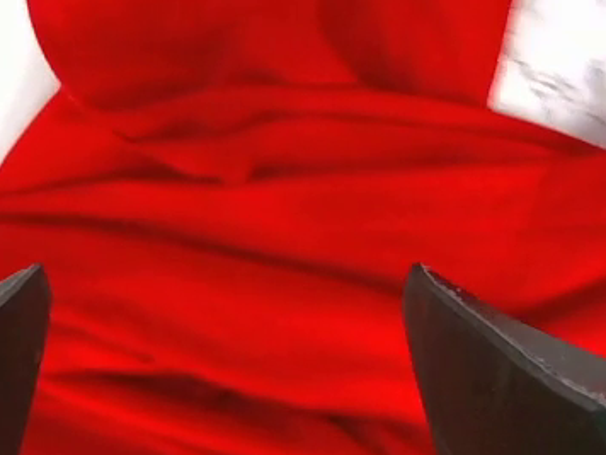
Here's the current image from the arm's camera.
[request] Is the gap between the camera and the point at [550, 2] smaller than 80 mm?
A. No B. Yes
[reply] A
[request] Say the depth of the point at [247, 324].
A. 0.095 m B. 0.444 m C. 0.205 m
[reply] C
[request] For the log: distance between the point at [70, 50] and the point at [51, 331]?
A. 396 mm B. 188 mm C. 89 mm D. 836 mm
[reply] C
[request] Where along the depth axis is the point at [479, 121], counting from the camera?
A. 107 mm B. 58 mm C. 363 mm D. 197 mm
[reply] D
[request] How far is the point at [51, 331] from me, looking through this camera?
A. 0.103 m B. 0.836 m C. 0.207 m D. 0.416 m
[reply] C
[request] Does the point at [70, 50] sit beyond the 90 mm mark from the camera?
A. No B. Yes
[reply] B
